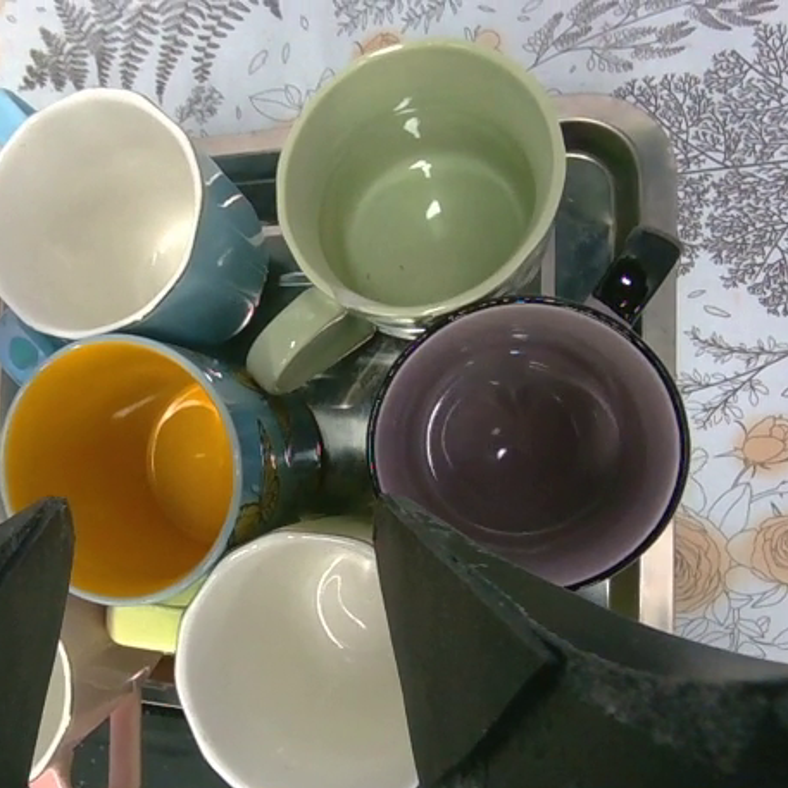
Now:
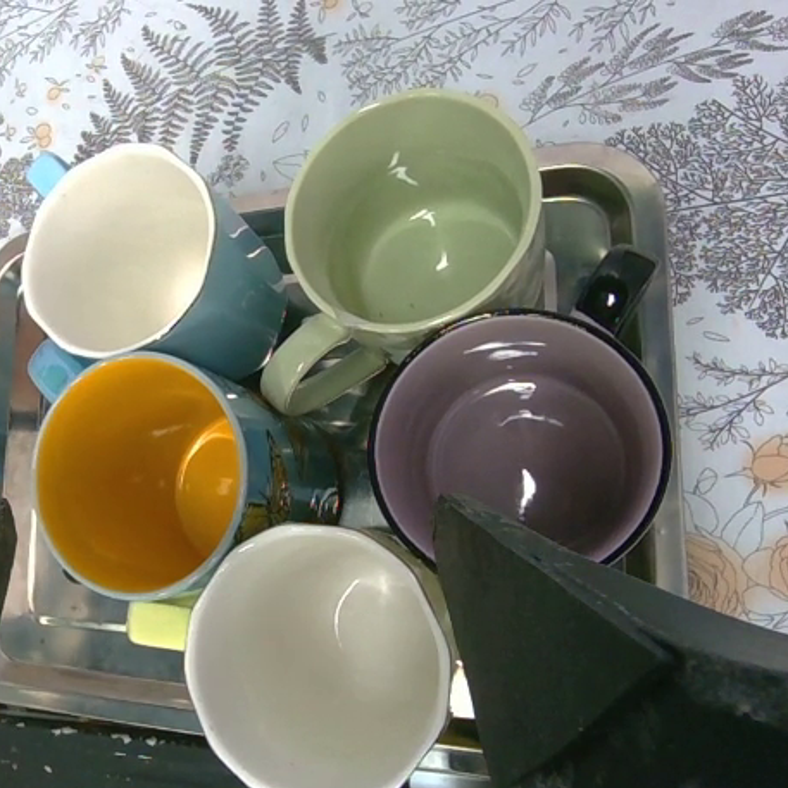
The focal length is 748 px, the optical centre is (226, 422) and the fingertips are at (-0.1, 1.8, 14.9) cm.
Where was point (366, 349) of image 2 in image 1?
[358, 320]
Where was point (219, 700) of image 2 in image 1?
[213, 711]
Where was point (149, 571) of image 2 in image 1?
[131, 571]
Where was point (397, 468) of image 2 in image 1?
[397, 461]
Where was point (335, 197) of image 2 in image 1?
[329, 152]
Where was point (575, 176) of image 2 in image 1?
[581, 131]
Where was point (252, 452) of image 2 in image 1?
[244, 446]
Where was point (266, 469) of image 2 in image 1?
[258, 465]
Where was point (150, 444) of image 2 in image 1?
[121, 423]
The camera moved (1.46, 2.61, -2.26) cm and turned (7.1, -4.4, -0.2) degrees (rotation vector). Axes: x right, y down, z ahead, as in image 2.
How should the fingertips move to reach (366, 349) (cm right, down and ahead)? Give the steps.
In image 1: (358, 320)
Lens distortion: small
Corrected for the turn = (358, 320) rotated by (-7.1, 4.4, 0.2) degrees = (417, 413)
Shift in y = 413 − 349 = 64 px
Pixels from centre = 413 − 422 = -9 px
Depth = (focal length × move down − pixels from centre × move ahead) ÷ shift = (748 × 2.61 − (-9) × (-2.26)) ÷ 64 = (1952.28 − 20.34) ÷ 64 = 1931.94 ÷ 64 = 30.2 cm
Right of the camera = (x − centre x) × depth ÷ focal length = (366 − 226) × 30.2 ÷ 748 = 5.7 cm
Down from the camera = (y − centre y) × depth ÷ focal length = (349 − 422) × 30.2 ÷ 748 = -2.9 cm
Offset = (right, down, depth) − fingertips = (5.7, -2.9, 30.2) − (-0.1, 1.8, 14.9) = (5.8, -4.7, 15.3) cm
Between the fingers? no
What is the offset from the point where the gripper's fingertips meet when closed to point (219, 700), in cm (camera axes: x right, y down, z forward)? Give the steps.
In image 1: (213, 711)
Lens distortion: small
Corrected for the turn = (213, 711) rotated by (-7.1, 4.4, 0.2) degrees = (270, 824)
Shift in y = 824 − 700 = 124 px
Pixels from centre = 824 − 422 = 402 px
Depth = (focal length × move down − pixels from centre × move ahead) ÷ shift = (748 × 2.61 − 402 × (-2.26)) ÷ 124 = (1952.28 − (-908.52)) ÷ 124 = 2860.8 ÷ 124 = 23.1 cm
Right of the camera = (x − centre x) × depth ÷ focal length = (219 − 226) × 23.1 ÷ 748 = -0.2 cm
Down from the camera = (y − centre y) × depth ÷ focal length = (700 − 422) × 23.1 ÷ 748 = 8.6 cm
Offset = (right, down, depth) − fingertips = (-0.2, 8.6, 23.1) − (-0.1, 1.8, 14.9) = (-0.1, 6.8, 8.2) cm
Between the fingers? no
